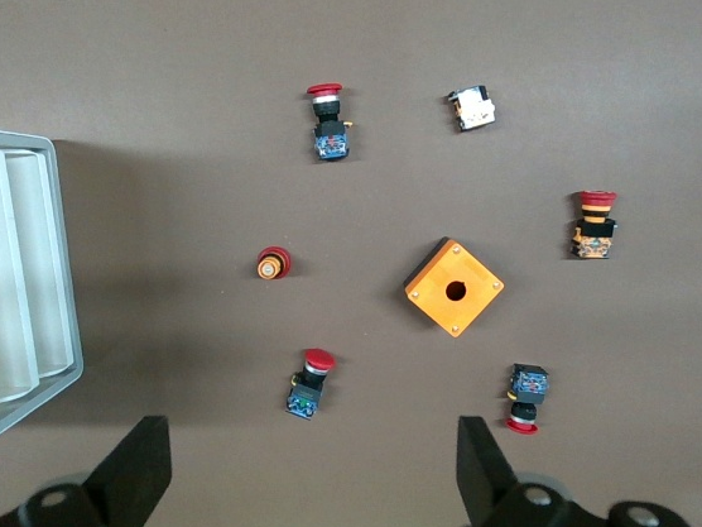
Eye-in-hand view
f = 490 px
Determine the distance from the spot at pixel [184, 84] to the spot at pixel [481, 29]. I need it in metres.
around 0.333 meters
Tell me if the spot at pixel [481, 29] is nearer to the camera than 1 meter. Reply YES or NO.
YES
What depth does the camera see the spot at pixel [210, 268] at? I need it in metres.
around 0.582 meters
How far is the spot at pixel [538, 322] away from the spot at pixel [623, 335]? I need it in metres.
around 0.106 meters
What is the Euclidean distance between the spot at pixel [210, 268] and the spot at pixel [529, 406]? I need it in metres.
around 0.418 meters
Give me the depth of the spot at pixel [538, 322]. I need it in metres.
around 0.588 meters
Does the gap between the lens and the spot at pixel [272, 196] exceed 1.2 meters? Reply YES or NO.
NO
